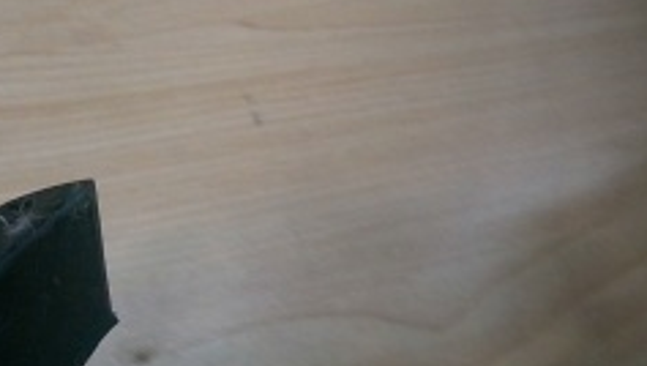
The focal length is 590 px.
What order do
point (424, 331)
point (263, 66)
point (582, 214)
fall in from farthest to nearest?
point (263, 66), point (582, 214), point (424, 331)

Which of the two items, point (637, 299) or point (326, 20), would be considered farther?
point (326, 20)

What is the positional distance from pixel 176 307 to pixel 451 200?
7.4 cm

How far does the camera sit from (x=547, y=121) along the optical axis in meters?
0.17

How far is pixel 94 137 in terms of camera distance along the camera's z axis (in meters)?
0.16

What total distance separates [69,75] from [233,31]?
0.163 feet

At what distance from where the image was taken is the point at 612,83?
0.18m

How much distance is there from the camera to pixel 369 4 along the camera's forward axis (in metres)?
0.20

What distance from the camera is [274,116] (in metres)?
0.17

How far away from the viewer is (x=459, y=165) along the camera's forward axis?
163 mm

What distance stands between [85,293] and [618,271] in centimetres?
12.5

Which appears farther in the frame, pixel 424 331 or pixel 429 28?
pixel 429 28

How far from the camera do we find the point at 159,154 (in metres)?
0.16

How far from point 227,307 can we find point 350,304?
0.03 metres

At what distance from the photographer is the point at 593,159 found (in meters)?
0.17

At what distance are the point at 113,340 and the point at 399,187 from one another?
7.9cm

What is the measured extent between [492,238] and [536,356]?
0.03m

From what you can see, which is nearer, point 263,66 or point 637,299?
point 637,299

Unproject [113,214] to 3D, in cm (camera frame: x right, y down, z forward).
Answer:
(-5.2, 0.8, 14.7)

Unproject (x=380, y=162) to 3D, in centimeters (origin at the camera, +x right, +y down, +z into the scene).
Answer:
(1.6, -0.6, 16.2)

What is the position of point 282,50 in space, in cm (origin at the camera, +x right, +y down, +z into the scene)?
(-1.2, -4.1, 18.3)

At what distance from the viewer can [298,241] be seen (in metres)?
0.15

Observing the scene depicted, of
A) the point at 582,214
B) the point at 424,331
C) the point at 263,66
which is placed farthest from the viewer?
the point at 263,66
